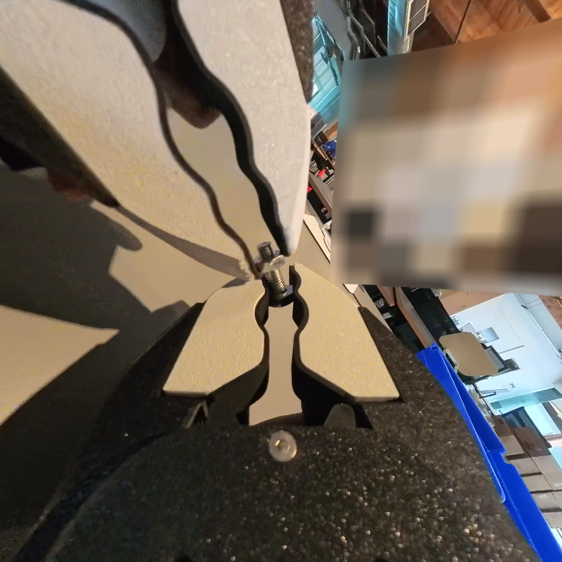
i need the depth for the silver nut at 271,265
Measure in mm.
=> ~105 mm.
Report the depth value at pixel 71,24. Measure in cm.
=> ~4.9 cm.
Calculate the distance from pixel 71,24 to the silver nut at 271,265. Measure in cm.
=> ~8.3 cm.
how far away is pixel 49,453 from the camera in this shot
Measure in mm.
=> ~86 mm.
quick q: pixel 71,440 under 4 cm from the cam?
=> No.
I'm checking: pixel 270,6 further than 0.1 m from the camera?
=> No.
